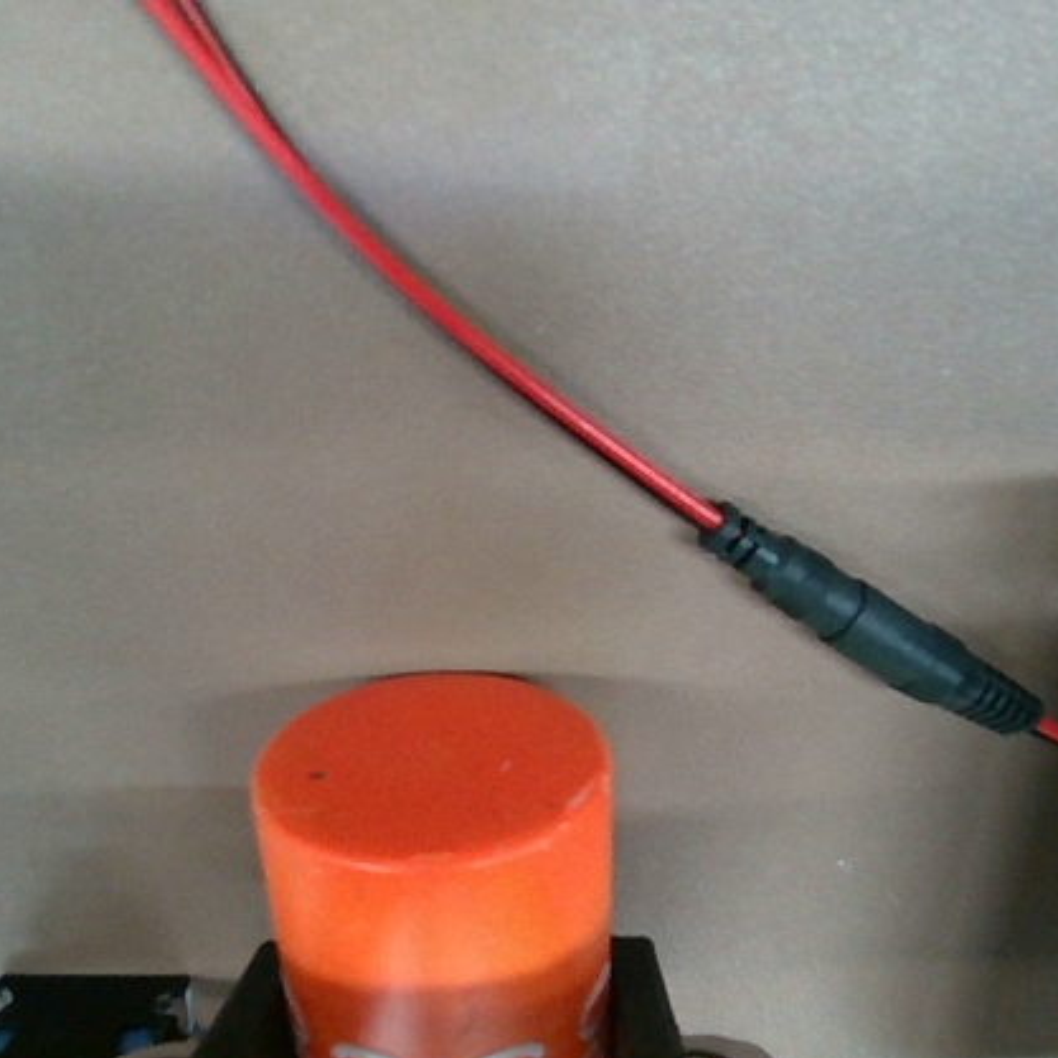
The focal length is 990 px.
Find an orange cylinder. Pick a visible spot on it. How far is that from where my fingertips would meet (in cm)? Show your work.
Where the fingertips would meet: pixel (458, 991), depth ≈ 16.4 cm
Orange cylinder: pixel (430, 810), depth ≈ 11.9 cm
Forward = object depth − fingertip depth = 11.9 − 16.4 = -4.5 cm
Right of the fingertips ≈ -0.1 cm
Down from the fingertips ≈ -3.9 cm
Total distance = √(forward² + right² + down²) = √((-4.5)² + (-0.1)² + (-3.9)²) = 6.0 cm
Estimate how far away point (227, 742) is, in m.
0.151
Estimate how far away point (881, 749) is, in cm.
15.8
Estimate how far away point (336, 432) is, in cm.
13.2
